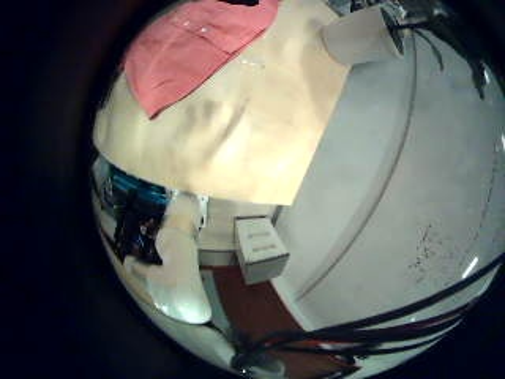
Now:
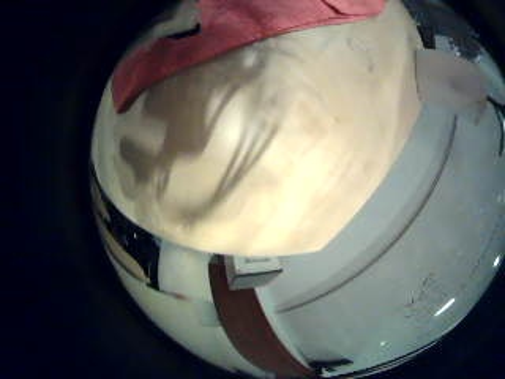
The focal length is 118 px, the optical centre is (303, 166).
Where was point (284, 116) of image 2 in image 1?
[221, 106]
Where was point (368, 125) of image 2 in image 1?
[274, 97]
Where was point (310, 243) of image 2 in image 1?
[273, 192]
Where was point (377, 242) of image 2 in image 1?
[363, 204]
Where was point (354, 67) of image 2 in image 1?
[250, 72]
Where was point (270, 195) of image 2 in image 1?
[225, 144]
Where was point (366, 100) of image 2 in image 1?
[266, 84]
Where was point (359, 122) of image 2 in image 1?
[265, 97]
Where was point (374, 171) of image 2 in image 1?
[303, 127]
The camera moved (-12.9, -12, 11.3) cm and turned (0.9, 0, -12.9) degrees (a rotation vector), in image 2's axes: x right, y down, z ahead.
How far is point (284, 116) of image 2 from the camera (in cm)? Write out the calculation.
In image 1: (221, 106)
Lens distortion: too large to triangulate
Estimated depth: about 10.0 cm
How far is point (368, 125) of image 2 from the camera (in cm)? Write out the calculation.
In image 1: (274, 97)
Lens distortion: too large to triangulate
Estimated depth: about 15.7 cm
